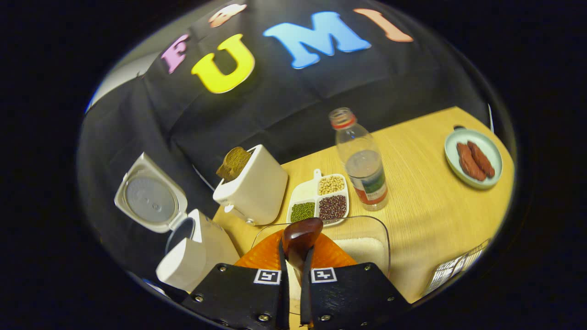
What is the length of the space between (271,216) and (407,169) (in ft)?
1.219

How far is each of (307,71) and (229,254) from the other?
70.3 centimetres

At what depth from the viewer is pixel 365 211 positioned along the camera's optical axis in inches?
10.75

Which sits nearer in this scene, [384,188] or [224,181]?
[384,188]

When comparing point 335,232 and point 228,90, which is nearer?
point 335,232

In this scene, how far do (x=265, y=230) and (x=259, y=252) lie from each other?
0.907 feet

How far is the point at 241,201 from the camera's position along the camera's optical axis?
1.064 feet

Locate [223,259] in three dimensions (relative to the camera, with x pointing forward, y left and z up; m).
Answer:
(0.231, 0.154, -0.224)

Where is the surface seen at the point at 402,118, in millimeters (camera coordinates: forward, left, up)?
(459, -442, 231)

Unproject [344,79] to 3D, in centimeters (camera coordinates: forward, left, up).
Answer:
(43.9, -18.5, 37.2)

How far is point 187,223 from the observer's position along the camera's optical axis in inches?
12.52

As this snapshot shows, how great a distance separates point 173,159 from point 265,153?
68.4cm

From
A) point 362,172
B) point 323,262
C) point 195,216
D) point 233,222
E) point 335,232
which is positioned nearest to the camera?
point 323,262

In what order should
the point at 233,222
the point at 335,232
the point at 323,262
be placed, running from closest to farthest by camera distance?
1. the point at 323,262
2. the point at 335,232
3. the point at 233,222

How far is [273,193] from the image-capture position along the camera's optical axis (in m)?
0.406

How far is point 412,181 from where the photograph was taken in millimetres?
246

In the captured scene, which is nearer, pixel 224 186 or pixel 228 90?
pixel 224 186

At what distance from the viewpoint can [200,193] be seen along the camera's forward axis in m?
0.820

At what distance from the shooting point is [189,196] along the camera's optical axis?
0.798 meters

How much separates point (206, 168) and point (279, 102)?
0.596 meters

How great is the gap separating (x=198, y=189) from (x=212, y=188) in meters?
0.104

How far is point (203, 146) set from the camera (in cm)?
70.0

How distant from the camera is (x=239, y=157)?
0.391 m
